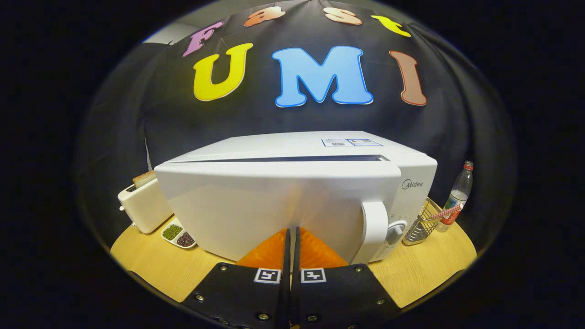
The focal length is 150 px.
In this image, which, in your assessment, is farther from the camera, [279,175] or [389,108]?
[389,108]

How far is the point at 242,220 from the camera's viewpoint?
15.0 centimetres

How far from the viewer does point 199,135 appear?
0.545 metres

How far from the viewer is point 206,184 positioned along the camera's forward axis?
0.135m

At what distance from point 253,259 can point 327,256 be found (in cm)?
5.3

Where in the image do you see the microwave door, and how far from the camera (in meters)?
(273,210), 0.134 meters

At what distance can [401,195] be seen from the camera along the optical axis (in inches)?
5.10

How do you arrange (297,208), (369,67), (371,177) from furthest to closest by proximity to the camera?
(369,67) → (297,208) → (371,177)

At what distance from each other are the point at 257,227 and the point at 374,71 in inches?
24.86

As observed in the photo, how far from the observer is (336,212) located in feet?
0.413

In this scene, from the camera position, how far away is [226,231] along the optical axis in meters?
0.170

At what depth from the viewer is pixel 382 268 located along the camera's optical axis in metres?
0.193

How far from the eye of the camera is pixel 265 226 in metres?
0.148

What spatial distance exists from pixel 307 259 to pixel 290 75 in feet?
1.917

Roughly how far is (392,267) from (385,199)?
0.236m

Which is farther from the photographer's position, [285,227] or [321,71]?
[321,71]

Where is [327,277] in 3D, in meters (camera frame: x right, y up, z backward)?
(0.017, -0.068, -0.061)

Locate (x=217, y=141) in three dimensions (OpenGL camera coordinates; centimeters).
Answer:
(-33.1, 13.9, -55.3)
